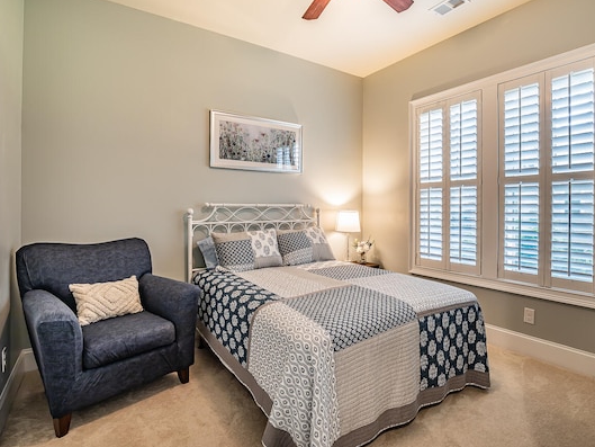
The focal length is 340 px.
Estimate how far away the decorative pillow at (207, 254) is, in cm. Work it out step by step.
Edge pixels: (203, 238), (215, 268)
True size ≈ 29.9 cm
Size in pixels = √((215 - 203)² + (268 - 238)²) = 32 px
Depth = focal length · true size / size in pixels = 340 · 29.9 / 32 = 317.7 cm
